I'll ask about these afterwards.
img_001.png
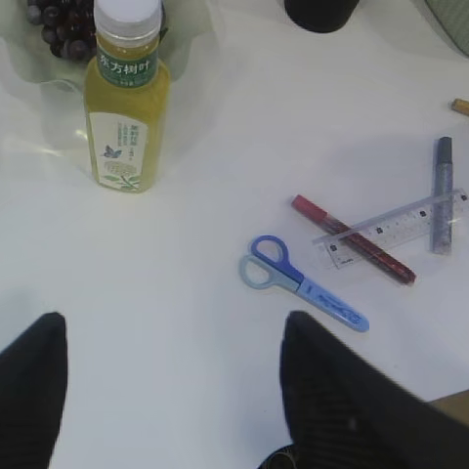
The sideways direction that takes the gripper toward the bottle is left.
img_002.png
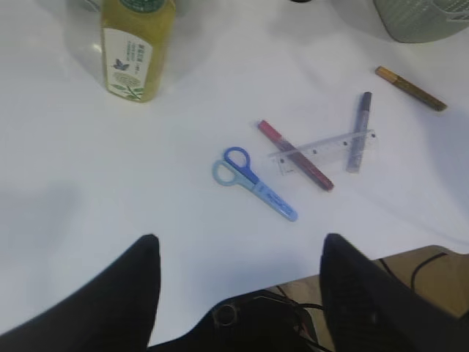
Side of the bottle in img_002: left.
